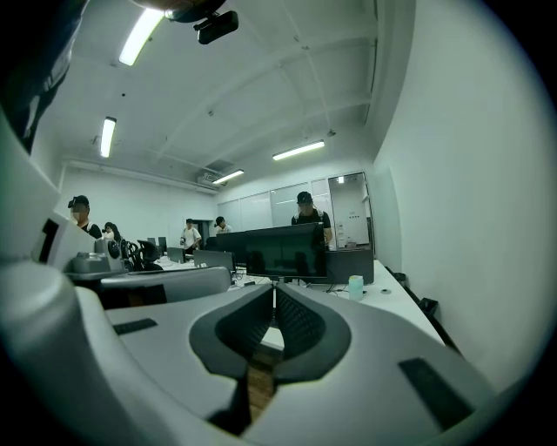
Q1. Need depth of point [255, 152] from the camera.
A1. 374.1 centimetres

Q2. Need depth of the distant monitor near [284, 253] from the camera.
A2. 88.1 centimetres

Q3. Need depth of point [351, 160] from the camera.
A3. 272.3 centimetres

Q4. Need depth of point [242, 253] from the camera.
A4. 147.8 centimetres

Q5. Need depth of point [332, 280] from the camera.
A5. 84.2 centimetres

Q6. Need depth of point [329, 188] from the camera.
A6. 297.6 centimetres

